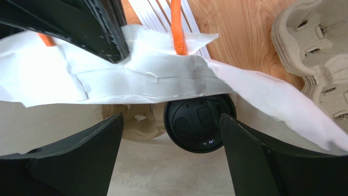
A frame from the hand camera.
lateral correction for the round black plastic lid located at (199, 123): Right
